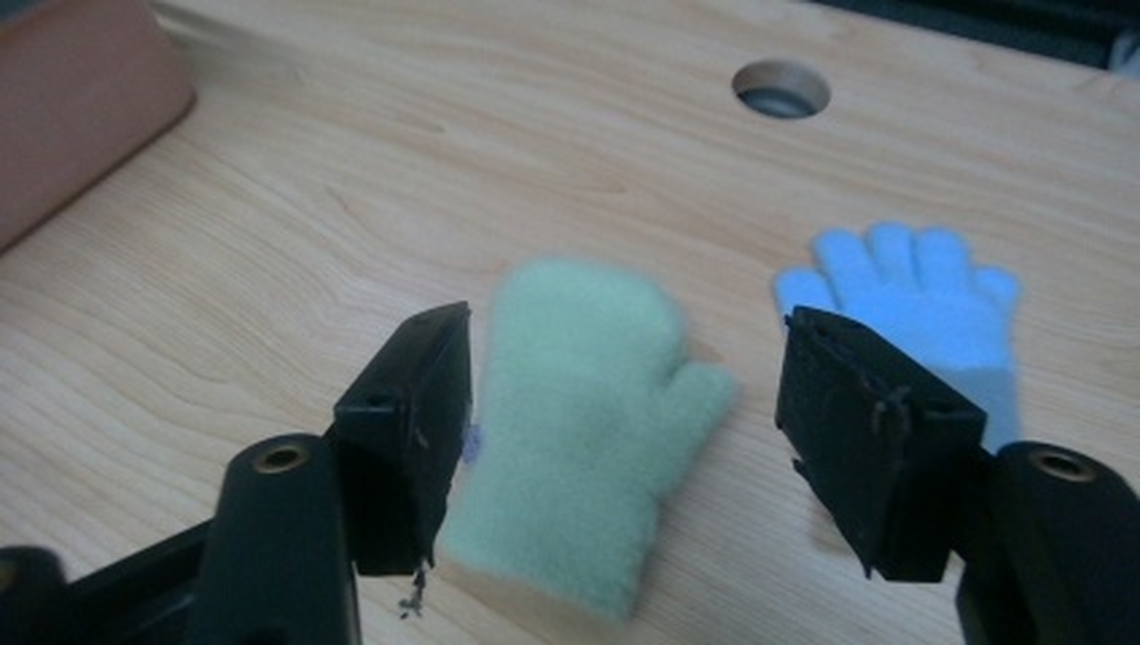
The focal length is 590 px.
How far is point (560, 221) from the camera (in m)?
0.254
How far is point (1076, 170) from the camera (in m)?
0.262
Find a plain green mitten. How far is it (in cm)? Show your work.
Location: (603, 407)
Opposite edges: (531, 585), (639, 279)
Span in the image = sqrt((639 - 531)^2 + (585 - 279)^2) = 324 px
True span ≈ 10.4 cm
Distance = focal length * true span / span in the image = 590 * 10.4 / 324 = 18.9 cm
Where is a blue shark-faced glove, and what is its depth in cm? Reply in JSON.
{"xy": [896, 278], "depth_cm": 22.1}
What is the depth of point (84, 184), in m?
0.269
